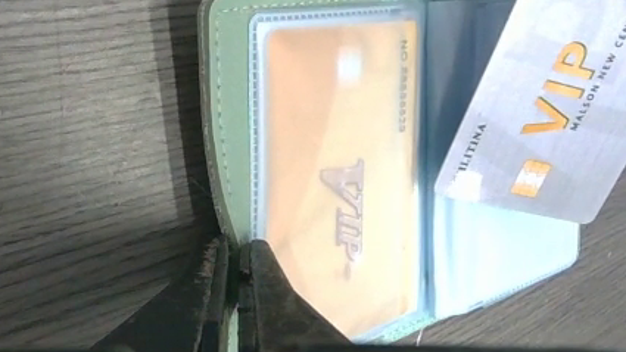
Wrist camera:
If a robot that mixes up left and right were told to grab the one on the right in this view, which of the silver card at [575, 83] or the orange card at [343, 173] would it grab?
the orange card
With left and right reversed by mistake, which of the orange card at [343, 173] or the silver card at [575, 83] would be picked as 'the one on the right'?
the orange card
